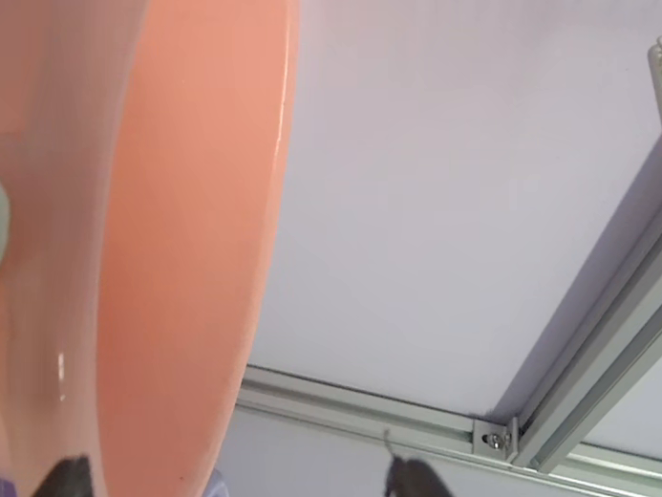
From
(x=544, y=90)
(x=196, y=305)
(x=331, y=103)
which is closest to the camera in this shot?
(x=196, y=305)

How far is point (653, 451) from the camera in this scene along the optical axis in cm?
60.0

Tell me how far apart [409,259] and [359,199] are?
6.4 centimetres

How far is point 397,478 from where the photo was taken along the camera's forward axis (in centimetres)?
9.3

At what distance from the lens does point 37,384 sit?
10.9 cm

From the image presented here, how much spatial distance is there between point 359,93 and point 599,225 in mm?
151

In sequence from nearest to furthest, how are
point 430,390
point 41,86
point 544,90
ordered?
point 41,86
point 544,90
point 430,390

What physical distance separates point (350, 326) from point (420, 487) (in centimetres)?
45.0

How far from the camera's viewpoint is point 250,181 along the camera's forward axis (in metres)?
0.26

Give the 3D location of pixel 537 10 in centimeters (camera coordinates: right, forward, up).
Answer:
(8.4, 26.6, 9.3)

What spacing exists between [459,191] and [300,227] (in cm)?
11.4

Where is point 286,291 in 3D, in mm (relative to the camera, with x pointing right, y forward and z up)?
(-38, 514, -29)

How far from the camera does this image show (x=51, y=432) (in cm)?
11.3

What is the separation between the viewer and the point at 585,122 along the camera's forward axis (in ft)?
1.03

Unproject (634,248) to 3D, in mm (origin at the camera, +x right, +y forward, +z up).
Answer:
(161, 375, 3)

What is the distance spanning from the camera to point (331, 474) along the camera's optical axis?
63.1 centimetres

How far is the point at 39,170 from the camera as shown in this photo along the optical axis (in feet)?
0.33

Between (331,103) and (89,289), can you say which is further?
(331,103)

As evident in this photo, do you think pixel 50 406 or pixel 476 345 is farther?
pixel 476 345

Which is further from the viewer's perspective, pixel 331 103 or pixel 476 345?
pixel 476 345

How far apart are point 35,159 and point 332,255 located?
0.36m

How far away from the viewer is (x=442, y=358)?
549mm

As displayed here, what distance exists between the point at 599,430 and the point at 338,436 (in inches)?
8.73
